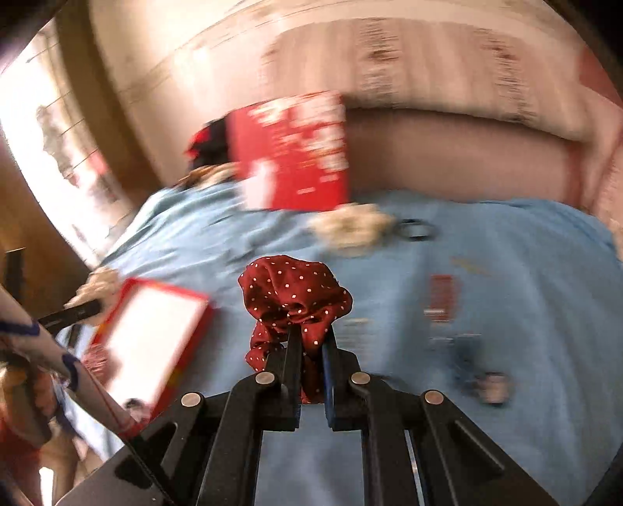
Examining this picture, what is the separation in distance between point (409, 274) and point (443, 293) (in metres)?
0.057

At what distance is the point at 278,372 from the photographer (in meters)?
0.082

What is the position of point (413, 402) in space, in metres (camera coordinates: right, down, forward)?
(0.035, 0.044, 0.064)

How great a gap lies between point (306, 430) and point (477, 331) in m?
0.235

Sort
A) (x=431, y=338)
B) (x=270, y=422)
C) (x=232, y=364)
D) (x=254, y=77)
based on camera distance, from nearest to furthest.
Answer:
(x=270, y=422), (x=431, y=338), (x=232, y=364), (x=254, y=77)

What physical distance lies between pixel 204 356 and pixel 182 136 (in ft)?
3.257

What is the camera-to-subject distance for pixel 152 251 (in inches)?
20.64

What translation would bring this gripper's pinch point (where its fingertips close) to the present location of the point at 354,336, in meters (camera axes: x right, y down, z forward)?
(0.055, 0.046, 0.148)

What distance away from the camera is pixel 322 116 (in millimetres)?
363

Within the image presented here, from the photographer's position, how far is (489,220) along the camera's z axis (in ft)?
1.143

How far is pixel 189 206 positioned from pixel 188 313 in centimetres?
36.8

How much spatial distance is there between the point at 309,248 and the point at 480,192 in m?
0.387

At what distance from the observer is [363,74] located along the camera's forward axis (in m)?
0.327

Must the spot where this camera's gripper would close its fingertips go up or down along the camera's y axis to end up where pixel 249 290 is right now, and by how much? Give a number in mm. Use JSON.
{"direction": "up", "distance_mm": 25}

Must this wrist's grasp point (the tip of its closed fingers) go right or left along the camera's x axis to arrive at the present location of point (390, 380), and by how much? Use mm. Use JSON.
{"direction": "right", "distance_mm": 89}

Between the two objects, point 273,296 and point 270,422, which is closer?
point 270,422

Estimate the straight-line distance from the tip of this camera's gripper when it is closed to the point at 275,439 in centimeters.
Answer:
17.6

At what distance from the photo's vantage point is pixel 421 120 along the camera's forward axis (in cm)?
36.6

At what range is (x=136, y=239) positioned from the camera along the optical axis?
59.0 centimetres

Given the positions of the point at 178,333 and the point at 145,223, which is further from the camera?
the point at 145,223

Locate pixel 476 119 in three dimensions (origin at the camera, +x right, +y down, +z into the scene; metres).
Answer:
(0.331, -0.291, 0.311)

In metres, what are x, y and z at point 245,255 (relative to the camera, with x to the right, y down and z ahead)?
(-0.112, -0.022, 0.422)

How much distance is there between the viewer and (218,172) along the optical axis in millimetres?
629

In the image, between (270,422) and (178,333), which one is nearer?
(270,422)

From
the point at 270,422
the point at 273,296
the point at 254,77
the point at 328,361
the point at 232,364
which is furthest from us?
the point at 254,77

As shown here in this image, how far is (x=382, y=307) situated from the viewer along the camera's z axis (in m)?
0.292

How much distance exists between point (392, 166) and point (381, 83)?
17.9cm
